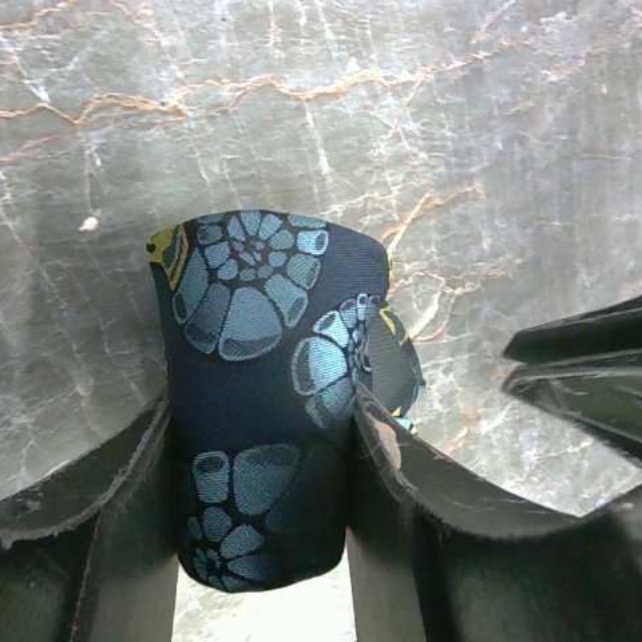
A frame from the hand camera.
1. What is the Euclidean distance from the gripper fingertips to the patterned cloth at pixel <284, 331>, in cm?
5 cm.
